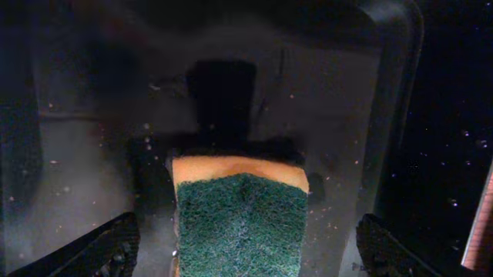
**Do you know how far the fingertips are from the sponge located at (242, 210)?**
Approximately 1.1 cm.

